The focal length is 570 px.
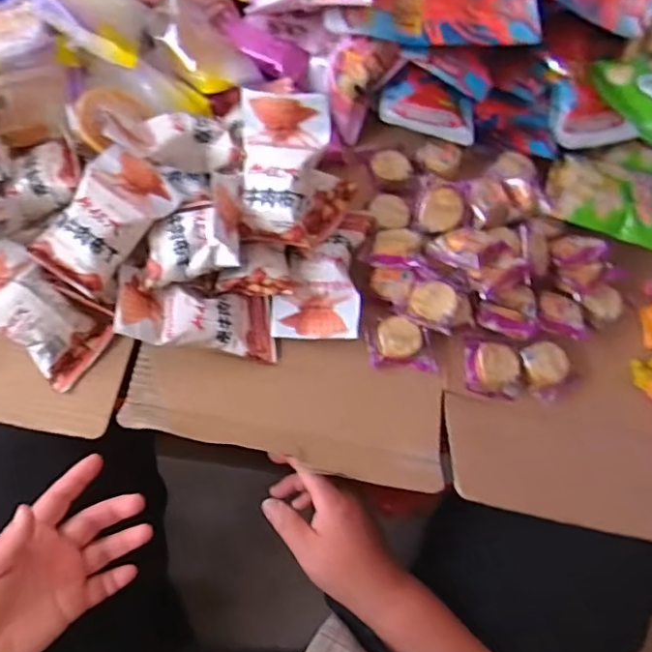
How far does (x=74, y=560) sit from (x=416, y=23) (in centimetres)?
57.5

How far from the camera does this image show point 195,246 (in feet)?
1.597

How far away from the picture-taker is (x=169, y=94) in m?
0.551

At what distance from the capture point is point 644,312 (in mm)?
630

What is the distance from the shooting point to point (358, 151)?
625 millimetres

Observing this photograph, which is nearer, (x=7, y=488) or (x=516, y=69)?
(x=7, y=488)

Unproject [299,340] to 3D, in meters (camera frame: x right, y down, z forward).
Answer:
(-0.028, 0.015, 0.527)

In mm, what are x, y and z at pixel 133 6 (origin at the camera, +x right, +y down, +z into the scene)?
(-179, -289, 528)

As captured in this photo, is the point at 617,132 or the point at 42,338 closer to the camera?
the point at 42,338

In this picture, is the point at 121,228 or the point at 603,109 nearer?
the point at 121,228

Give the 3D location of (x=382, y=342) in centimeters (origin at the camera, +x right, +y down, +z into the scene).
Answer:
(4.7, 1.8, 53.2)

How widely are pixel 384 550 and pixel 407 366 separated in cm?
16.6

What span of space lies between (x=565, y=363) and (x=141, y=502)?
40.0 centimetres

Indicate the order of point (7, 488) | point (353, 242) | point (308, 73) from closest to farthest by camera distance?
1. point (7, 488)
2. point (353, 242)
3. point (308, 73)

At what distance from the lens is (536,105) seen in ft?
2.142

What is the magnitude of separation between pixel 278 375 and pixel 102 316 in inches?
6.58

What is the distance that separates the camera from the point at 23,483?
17.03 inches

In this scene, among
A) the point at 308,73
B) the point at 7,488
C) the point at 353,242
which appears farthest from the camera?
the point at 308,73

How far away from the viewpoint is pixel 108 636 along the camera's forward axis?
50.1cm

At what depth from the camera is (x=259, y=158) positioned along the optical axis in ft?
1.663

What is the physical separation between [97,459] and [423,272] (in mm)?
340

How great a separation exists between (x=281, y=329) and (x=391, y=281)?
0.376 ft

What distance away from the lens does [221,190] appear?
0.488m
